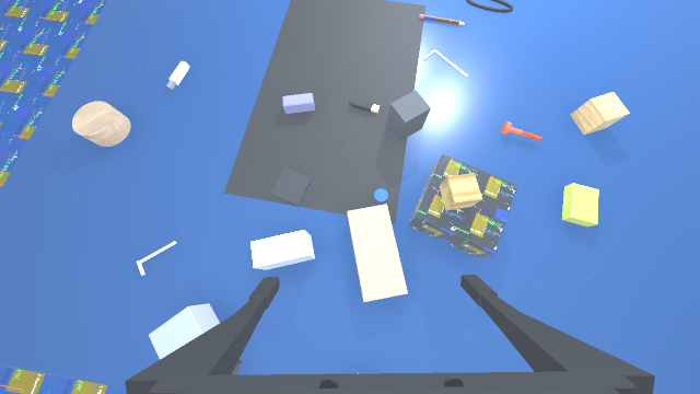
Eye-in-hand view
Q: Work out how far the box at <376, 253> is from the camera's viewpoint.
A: Around 14.1 inches
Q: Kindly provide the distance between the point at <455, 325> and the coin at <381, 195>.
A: Around 7.9 inches
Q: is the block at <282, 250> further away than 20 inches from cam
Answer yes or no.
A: No
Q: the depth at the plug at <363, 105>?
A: Around 17.5 inches
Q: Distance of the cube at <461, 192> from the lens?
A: Around 12.5 inches
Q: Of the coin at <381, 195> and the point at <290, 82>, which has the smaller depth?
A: The coin at <381, 195>
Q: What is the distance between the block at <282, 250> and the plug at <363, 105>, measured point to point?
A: Around 10.4 inches
